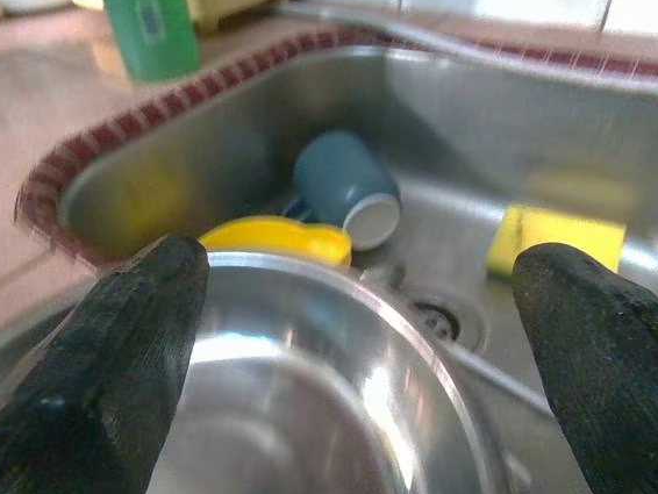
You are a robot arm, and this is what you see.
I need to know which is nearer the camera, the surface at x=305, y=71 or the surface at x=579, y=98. surface at x=579, y=98
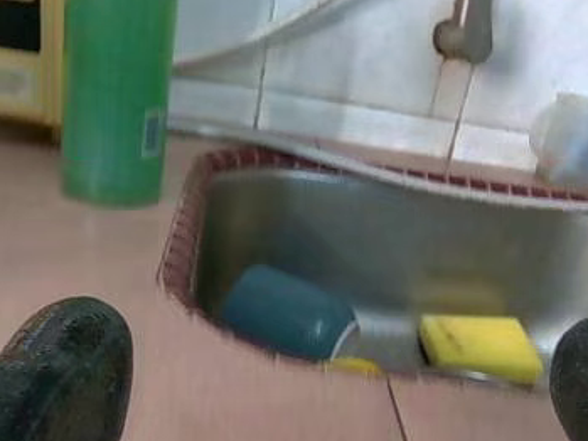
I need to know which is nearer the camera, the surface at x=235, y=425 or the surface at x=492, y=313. surface at x=235, y=425
